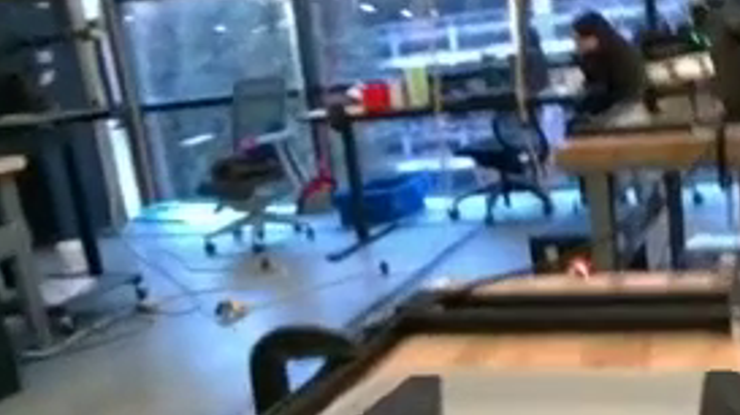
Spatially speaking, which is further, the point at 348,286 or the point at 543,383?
the point at 348,286

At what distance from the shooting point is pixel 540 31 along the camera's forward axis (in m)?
4.633

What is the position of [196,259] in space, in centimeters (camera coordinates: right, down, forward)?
(-97.1, 30.5, 523.7)

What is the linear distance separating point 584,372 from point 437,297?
28.6cm

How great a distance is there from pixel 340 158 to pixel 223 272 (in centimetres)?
88.5

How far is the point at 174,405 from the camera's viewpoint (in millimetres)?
3208

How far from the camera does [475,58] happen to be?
4736 mm

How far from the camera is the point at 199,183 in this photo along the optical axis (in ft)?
18.232

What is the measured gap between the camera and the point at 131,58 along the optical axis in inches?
223.35

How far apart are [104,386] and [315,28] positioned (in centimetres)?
250.7

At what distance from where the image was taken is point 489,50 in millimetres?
4769

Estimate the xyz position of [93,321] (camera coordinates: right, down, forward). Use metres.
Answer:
(-1.307, 0.557, 4.434)

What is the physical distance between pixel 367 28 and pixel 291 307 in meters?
1.834

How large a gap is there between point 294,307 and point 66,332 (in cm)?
112.5

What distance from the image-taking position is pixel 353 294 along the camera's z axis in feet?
13.308

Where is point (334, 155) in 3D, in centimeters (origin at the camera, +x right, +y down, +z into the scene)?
(-17.6, -28.0, 501.7)

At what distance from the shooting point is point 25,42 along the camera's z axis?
13.966ft

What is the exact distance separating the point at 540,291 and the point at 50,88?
3.868 m

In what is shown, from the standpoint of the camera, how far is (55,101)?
433.8 centimetres
